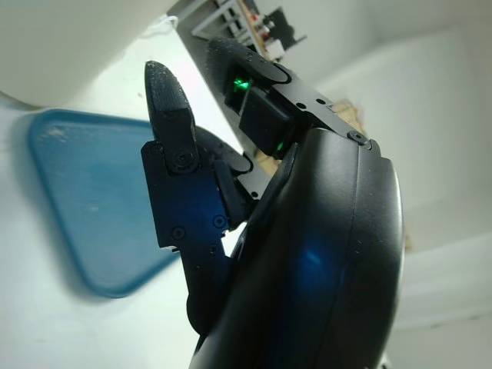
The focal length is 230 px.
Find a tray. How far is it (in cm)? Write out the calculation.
Position in the image: (84, 200)
Opposite edges: (84, 113), (123, 296)
Size in the image = √((123 - 84)² + (296 - 113)²) = 187 px
True size ≈ 17.2 cm
Depth = focal length · true size / size in the image = 230 · 17.2 / 187 = 21.2 cm
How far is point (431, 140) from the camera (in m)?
3.153
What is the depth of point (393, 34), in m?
3.208
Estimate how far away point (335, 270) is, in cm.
5.1
